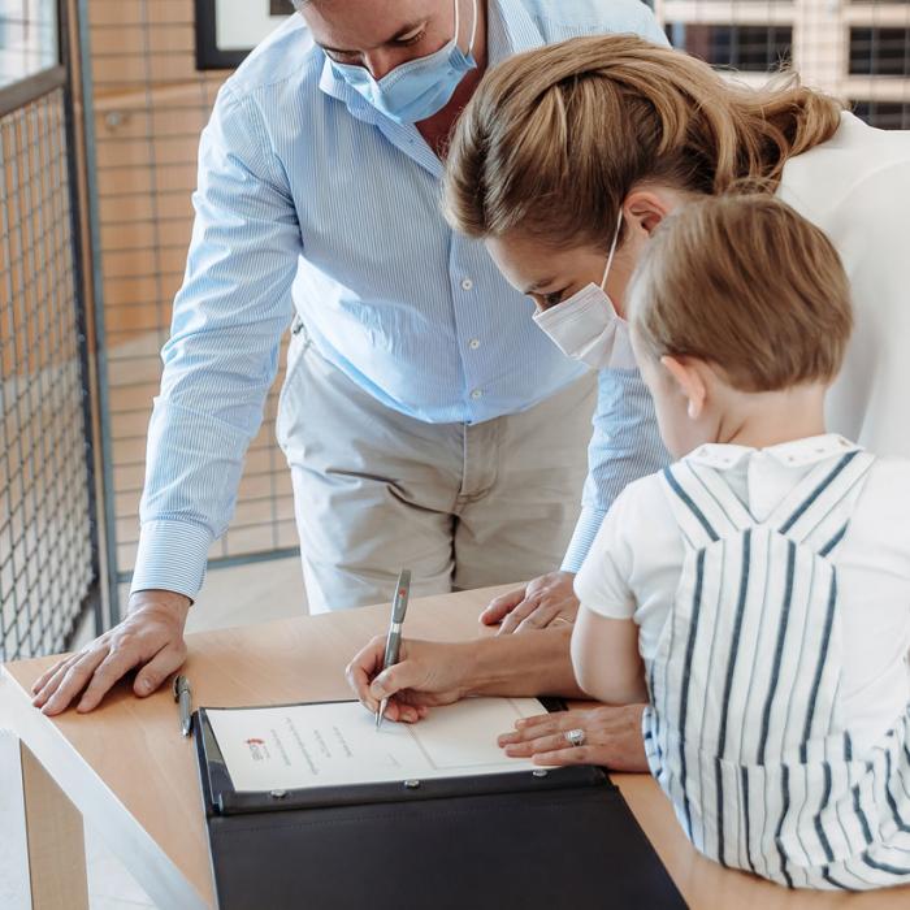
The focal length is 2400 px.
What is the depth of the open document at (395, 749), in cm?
205.4
